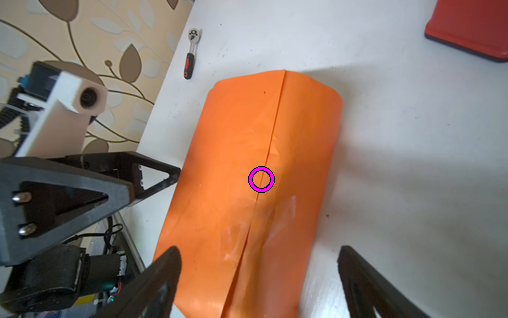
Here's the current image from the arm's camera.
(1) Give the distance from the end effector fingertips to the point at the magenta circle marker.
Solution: Approximately 5.0 centimeters
